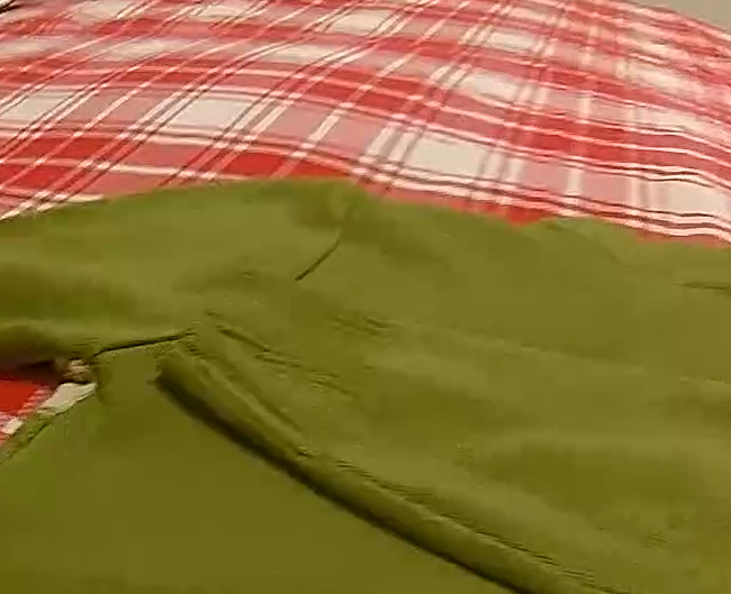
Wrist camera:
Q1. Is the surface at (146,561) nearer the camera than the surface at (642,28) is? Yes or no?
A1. Yes.

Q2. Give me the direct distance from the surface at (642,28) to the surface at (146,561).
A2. About 97 centimeters.

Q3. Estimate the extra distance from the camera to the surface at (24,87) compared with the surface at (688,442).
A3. About 32 centimeters.

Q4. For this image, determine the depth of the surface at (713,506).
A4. About 20 centimeters.

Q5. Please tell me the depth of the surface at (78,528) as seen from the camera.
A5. About 18 centimeters.

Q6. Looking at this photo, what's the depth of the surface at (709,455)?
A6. About 22 centimeters.

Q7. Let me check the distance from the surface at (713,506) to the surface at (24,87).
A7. About 59 centimeters.

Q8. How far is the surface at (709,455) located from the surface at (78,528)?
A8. About 21 centimeters.

